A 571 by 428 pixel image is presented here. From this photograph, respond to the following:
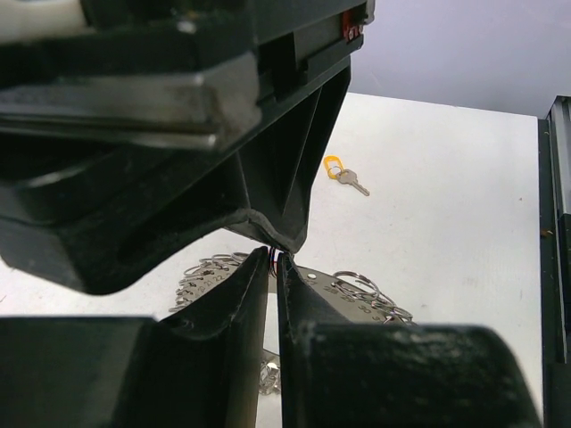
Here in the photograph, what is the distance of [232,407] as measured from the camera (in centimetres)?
7.5

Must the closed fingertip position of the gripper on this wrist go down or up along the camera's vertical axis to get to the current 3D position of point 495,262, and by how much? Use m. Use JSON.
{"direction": "down", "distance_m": 0.027}

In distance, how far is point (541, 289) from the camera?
1.051 ft

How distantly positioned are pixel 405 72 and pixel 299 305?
1.996ft

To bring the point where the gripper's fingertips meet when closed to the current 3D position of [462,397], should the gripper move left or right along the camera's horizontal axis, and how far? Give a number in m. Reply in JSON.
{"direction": "right", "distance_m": 0.020}

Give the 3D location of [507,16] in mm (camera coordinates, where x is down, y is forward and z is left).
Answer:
(-283, 487, -314)

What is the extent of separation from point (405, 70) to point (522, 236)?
0.357 meters

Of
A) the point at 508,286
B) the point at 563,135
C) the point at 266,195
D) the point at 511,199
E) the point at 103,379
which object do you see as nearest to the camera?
the point at 103,379

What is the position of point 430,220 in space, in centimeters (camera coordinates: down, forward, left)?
(0.3, 38.9, -16.3)

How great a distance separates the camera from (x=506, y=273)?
335mm

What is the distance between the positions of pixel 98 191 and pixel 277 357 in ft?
0.935

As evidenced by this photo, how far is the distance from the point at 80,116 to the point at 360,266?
0.337 meters

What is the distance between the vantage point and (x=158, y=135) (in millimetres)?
42

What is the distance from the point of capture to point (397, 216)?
15.68 inches

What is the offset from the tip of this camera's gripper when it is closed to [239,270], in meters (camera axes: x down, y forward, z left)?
(0.000, -0.033, 0.010)

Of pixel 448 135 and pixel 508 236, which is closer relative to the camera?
pixel 508 236

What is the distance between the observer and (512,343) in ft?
0.945

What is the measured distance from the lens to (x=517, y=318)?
0.991ft

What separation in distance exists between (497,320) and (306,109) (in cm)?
29.7

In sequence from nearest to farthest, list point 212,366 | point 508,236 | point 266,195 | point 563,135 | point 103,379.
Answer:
point 103,379
point 212,366
point 266,195
point 508,236
point 563,135

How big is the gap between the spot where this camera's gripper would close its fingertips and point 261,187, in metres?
0.052

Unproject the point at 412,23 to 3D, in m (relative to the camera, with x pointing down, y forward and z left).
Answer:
(-0.303, 0.541, -0.201)

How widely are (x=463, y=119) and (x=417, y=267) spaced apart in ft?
0.961

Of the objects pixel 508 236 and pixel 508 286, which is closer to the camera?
pixel 508 286

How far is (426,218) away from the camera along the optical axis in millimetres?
392

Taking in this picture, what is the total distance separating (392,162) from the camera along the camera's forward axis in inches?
18.34

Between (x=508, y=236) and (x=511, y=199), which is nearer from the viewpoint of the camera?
(x=508, y=236)
